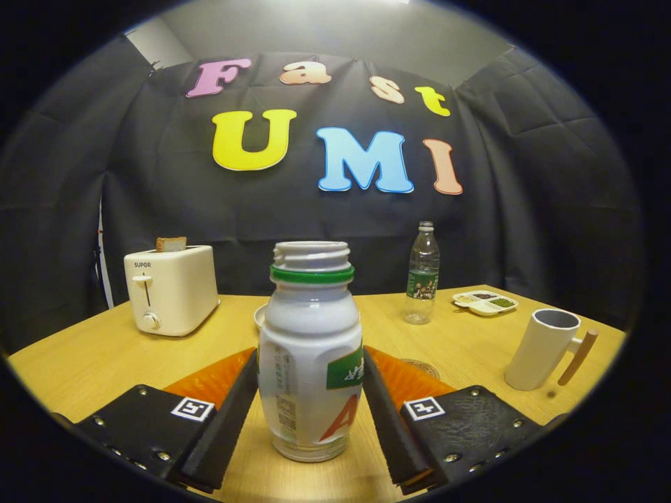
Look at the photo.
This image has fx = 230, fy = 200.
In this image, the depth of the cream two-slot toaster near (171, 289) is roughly 28.5 cm.
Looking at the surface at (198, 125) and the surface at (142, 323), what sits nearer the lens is the surface at (142, 323).
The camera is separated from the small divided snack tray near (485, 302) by 49.8 cm.
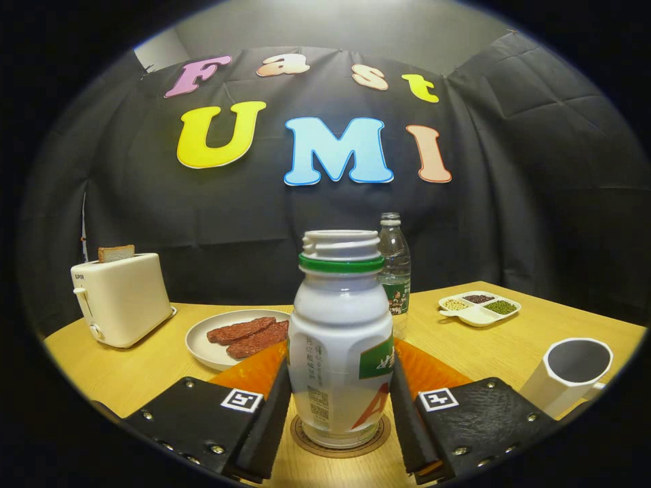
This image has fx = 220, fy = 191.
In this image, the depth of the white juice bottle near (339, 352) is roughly 8.5 cm.
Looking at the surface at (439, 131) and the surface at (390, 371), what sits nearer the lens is the surface at (390, 371).
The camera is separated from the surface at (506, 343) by 22.0 cm.
